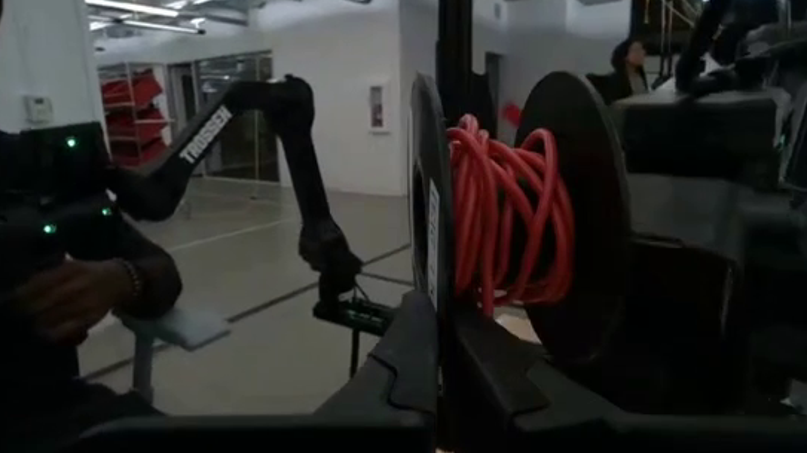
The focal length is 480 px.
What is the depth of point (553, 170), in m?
0.12
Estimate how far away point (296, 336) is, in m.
2.48
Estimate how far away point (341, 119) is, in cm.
544.9
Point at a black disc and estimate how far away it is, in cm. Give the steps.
Location: (574, 324)
Endpoints: (566, 72), (584, 360)
Size in the image = sqrt((584 - 566)**2 + (360 - 72)**2) = 289 px
Physical size ~ 7.4 cm
Depth = focal length * physical size / size in the image = 480 * 7.4 / 289 = 12.3 cm
